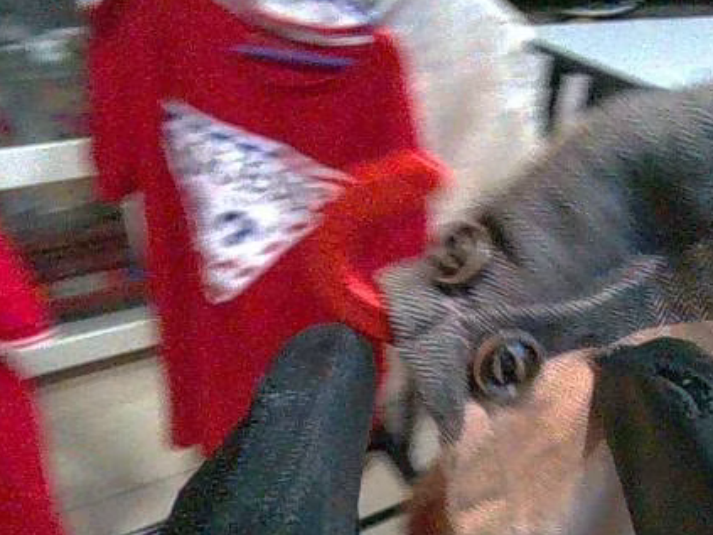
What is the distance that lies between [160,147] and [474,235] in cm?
69.9

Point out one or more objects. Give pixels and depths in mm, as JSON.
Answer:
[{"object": "collar", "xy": [595, 275], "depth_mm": 106}]

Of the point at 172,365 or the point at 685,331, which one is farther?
the point at 172,365

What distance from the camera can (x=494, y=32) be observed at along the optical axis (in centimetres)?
65.3

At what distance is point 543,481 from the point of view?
0.10m

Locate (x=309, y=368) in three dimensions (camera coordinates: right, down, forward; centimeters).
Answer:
(-0.6, 1.2, 8.3)

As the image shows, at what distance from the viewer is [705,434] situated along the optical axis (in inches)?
2.69

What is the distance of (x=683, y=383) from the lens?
75 millimetres

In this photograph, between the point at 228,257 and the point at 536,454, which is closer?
the point at 536,454

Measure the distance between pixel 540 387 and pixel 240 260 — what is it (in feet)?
2.27

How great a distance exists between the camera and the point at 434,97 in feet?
2.23

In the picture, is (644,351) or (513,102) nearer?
(644,351)

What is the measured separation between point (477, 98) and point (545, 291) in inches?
23.33

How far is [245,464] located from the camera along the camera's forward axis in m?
0.07

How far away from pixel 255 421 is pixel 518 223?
53 mm

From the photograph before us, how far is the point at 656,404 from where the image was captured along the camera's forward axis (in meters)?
0.08

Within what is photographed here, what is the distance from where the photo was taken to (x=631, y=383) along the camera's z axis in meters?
0.08

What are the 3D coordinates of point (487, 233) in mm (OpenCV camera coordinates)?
(20, -5, 106)
